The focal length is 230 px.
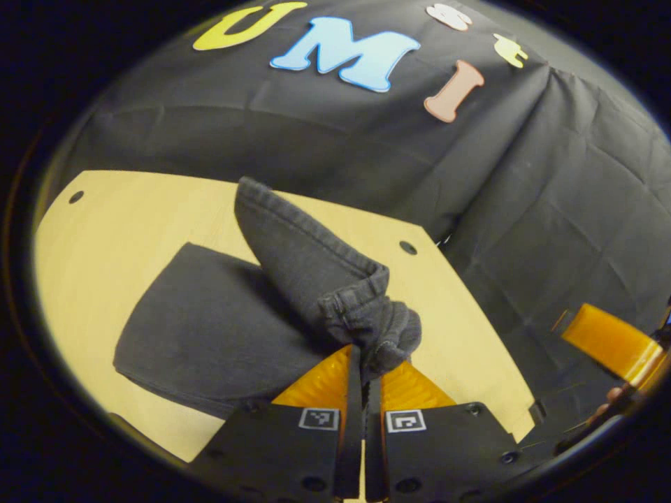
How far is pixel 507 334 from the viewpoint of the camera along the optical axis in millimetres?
422

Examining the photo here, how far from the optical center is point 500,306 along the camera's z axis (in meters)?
0.452

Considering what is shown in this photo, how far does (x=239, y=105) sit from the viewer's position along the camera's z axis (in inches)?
14.71

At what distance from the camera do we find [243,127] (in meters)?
0.428

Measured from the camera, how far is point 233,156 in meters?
0.477

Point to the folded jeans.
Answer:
(214, 328)

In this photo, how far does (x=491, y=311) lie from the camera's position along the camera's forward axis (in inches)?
18.33

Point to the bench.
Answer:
(102,223)

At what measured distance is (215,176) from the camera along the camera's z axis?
486mm

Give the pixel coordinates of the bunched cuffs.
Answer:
(368, 325)
